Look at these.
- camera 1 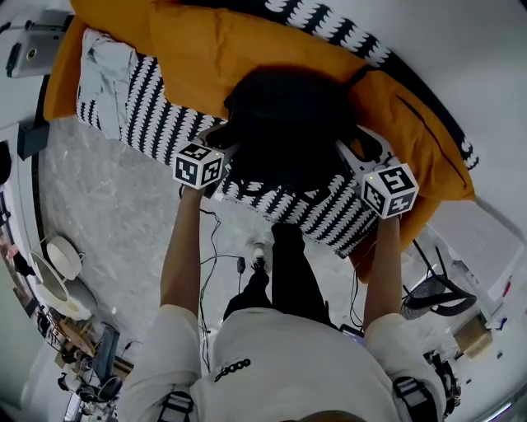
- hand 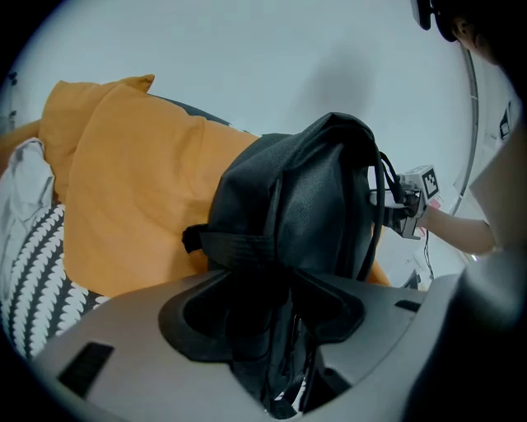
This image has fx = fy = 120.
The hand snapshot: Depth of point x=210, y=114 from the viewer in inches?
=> 11.8 inches
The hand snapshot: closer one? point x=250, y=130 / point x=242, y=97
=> point x=242, y=97
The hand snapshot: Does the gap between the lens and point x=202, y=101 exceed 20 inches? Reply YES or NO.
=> NO
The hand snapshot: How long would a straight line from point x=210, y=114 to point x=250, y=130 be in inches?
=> 5.5 inches
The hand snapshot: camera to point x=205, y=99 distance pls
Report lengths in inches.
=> 11.3 inches
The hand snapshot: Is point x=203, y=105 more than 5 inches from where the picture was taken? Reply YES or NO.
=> YES
